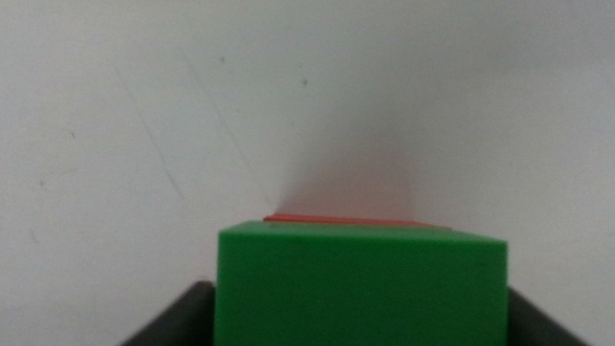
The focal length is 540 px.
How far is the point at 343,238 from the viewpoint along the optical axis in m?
0.089

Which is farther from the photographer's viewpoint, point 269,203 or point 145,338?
point 269,203

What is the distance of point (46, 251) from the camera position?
0.599 ft

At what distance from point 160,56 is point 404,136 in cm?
9.0

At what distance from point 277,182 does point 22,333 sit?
0.098 metres

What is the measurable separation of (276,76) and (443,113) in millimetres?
61

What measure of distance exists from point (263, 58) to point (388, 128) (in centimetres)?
5.1

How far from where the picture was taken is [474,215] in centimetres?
19.1

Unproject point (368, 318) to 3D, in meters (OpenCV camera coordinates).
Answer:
(0.010, 0.023, 0.087)

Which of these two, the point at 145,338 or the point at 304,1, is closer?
the point at 145,338

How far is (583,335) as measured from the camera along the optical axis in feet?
0.614

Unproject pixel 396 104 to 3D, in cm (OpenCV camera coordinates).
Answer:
(3.1, -2.4, 19.4)

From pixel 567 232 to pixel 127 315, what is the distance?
0.154 meters

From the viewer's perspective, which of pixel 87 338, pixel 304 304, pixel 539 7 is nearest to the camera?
pixel 304 304

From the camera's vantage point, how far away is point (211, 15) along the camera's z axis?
7.69 inches

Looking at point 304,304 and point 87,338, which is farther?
point 87,338

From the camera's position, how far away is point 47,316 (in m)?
0.180

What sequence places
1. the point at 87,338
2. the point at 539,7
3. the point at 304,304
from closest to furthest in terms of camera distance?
the point at 304,304 < the point at 87,338 < the point at 539,7

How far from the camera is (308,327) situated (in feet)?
0.285

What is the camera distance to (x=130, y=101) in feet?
0.623

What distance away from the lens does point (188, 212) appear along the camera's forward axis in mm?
186

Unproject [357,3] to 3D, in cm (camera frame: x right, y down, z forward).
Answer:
(1.8, -6.1, 19.8)

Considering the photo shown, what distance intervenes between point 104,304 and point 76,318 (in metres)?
0.010
